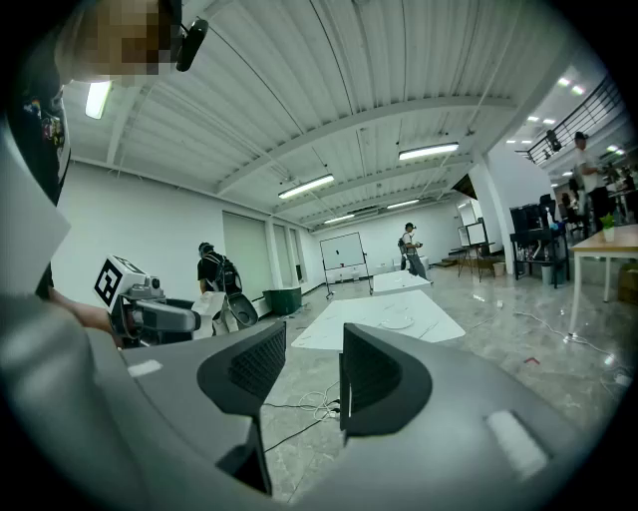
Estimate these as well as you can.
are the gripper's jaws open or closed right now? open, with a gap between them
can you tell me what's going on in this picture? a fisheye view past a grey gripper with black tips shows a big bright room with a shiny floor, white tables, a whiteboard on a stand and several people standing around, some wearing backpacks.
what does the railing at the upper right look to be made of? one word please metal
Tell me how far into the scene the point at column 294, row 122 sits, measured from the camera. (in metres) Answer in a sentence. I'd estimate 1.67 meters.
